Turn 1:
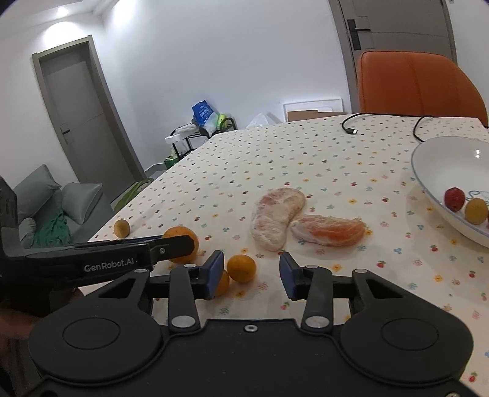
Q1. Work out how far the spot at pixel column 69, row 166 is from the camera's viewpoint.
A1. That's 73.2 inches.

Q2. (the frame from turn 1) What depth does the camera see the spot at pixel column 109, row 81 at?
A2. 81.4 inches.

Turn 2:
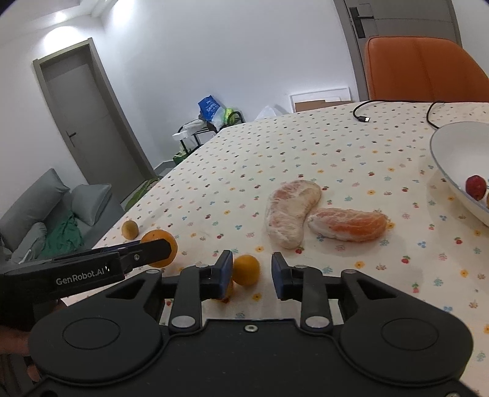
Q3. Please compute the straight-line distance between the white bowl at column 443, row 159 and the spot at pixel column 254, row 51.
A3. Roughly 69.7 inches in a straight line.

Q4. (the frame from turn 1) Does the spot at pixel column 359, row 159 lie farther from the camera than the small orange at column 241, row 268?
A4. yep

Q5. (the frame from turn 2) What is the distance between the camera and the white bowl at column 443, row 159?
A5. Roughly 6.7 inches from the viewpoint.

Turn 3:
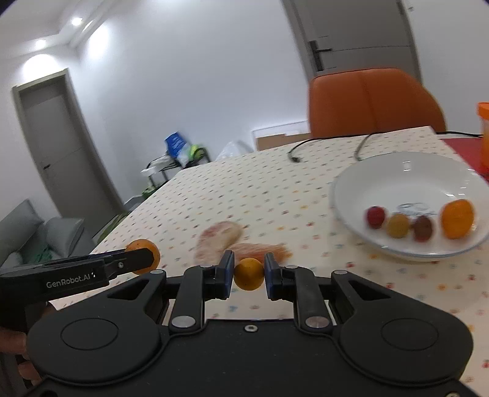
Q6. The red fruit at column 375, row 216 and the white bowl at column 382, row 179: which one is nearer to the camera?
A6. The red fruit is in front.

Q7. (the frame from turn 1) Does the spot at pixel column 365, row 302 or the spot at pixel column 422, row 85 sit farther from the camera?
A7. The spot at pixel column 422, row 85 is deeper.

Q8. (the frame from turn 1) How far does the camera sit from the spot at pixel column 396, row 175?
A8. 9.8 inches, roughly.

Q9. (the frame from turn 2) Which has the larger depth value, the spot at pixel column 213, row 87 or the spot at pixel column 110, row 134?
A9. That would be the spot at pixel column 110, row 134.

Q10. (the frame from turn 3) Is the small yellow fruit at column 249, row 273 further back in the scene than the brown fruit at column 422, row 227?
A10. nope

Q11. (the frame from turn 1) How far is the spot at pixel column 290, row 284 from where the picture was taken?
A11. That's 3.9 inches.

